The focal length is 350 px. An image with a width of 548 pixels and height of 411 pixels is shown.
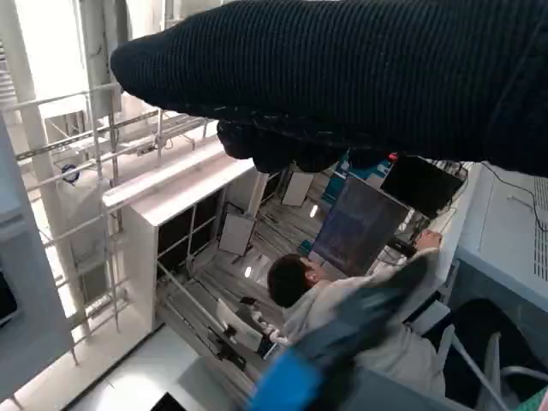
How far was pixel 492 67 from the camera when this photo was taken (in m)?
0.051

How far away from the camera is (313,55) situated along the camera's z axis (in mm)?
63

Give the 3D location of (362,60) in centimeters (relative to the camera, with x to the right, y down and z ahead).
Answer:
(1.6, -2.5, 6.0)

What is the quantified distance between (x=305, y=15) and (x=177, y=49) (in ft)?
0.098

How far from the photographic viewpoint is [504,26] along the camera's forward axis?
5.0 centimetres

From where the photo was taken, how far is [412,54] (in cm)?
5.7

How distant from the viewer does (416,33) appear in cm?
5.6

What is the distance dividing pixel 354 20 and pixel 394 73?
0.012 metres

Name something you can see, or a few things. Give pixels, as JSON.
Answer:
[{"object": "seated person", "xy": [318, 307]}]

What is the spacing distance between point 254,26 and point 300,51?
0.038ft

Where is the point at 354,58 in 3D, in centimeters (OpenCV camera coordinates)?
(1.4, -2.6, 6.1)

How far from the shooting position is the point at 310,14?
64 millimetres

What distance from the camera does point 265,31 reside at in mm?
66

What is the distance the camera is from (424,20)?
0.056m
